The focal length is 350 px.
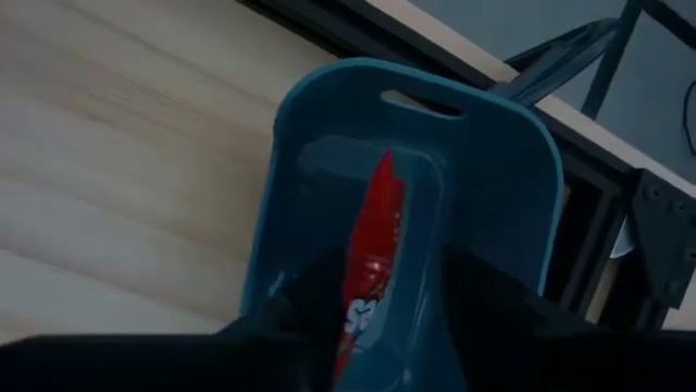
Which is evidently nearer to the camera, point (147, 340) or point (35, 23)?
point (147, 340)

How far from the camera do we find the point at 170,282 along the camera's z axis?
15.2 cm

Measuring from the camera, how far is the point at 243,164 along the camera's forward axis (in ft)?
0.511

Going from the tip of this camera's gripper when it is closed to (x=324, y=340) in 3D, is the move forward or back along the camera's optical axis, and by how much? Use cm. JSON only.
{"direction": "back", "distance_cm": 3.6}

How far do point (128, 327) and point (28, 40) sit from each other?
0.393 feet

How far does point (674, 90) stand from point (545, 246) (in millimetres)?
1403

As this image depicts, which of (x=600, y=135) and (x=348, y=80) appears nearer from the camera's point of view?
(x=348, y=80)

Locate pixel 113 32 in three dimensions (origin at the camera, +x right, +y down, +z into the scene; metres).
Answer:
(-0.096, -0.067, 0.141)

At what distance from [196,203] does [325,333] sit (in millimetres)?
103

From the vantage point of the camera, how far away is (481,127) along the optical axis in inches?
5.08

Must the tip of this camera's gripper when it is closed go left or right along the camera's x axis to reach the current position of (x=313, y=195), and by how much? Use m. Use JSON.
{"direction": "left", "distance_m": 0.027}

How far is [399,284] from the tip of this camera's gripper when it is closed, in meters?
0.066

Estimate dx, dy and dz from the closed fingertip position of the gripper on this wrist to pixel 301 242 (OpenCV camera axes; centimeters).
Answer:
(-3.2, 0.0, 4.1)

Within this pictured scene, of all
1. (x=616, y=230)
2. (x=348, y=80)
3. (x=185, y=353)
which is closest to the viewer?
(x=185, y=353)

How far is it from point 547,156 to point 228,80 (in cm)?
13.0

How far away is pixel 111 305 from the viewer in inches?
5.78

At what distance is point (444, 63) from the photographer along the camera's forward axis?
0.515 ft

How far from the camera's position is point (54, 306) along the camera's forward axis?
142mm

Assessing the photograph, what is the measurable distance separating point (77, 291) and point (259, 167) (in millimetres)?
89

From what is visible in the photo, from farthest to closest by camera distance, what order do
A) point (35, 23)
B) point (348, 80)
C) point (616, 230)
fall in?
1. point (616, 230)
2. point (35, 23)
3. point (348, 80)

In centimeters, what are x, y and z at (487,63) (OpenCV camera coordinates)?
(6.4, -6.3, 16.6)

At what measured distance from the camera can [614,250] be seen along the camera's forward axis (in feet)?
0.602

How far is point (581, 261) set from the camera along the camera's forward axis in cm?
18.2

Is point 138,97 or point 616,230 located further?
point 616,230

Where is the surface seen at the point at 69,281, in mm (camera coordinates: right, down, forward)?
(-115, 34, 143)

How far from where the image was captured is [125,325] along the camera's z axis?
148mm

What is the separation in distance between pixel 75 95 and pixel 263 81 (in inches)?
2.91
